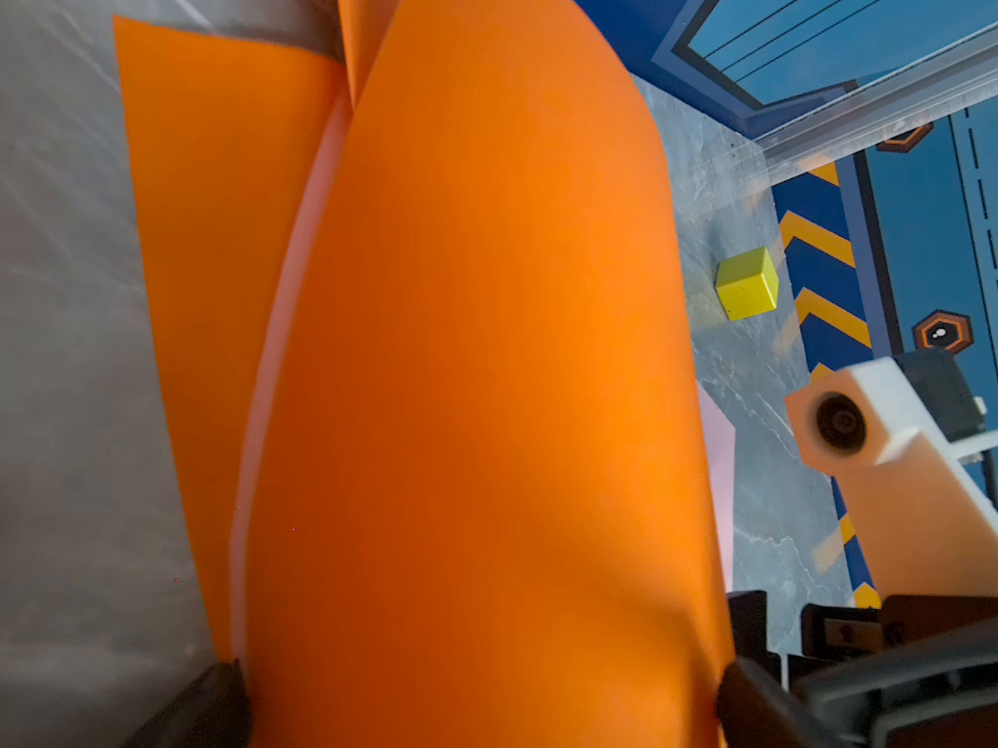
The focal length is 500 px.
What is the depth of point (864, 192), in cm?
51.9
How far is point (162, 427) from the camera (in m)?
0.095
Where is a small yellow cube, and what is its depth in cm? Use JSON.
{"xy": [745, 283], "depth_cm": 32.6}
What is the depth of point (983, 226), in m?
0.468
